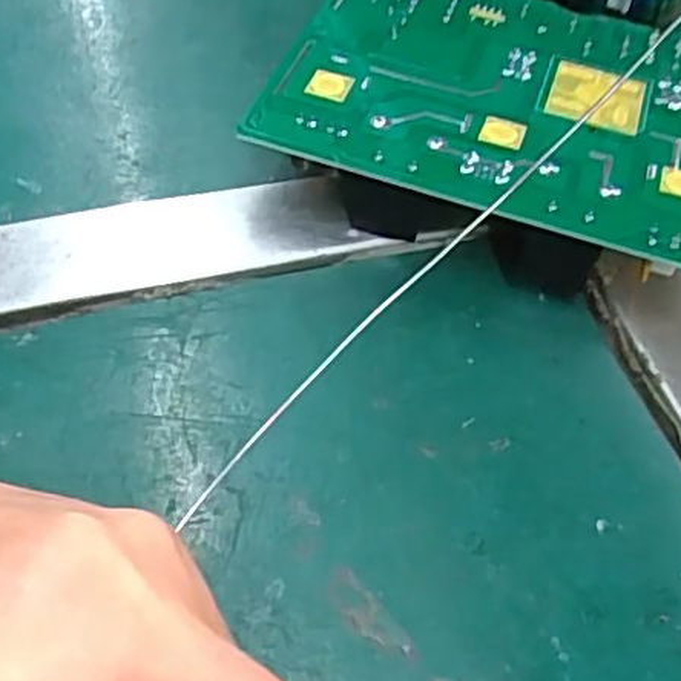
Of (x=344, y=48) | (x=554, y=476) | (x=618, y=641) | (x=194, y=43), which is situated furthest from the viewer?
(x=194, y=43)

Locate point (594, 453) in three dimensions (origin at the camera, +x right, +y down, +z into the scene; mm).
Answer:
(66, 29, 222)

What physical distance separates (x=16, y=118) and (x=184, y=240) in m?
0.080

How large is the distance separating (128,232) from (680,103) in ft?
0.571

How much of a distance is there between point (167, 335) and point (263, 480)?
0.052 m

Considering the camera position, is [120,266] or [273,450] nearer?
[273,450]

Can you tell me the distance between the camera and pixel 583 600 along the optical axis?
199 millimetres

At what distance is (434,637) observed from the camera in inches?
7.52

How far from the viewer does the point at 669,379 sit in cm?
23.0

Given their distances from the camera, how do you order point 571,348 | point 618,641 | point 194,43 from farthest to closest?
point 194,43
point 571,348
point 618,641

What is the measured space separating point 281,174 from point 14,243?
0.080 metres

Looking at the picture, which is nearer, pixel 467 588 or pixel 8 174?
pixel 467 588

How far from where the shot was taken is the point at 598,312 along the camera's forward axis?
0.810 feet

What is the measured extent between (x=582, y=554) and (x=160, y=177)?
0.539ft

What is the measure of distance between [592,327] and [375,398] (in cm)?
6.9

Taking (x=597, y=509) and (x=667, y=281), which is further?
(x=667, y=281)

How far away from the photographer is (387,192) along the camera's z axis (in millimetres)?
239

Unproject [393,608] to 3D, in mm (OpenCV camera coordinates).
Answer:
(12, 61, 194)

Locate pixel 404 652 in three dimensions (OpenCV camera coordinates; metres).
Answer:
(0.014, 0.069, 0.188)

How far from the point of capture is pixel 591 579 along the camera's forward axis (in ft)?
0.664

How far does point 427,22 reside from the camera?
11.27 inches

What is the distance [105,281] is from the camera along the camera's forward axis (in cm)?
23.6

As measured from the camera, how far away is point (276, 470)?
21.0 centimetres
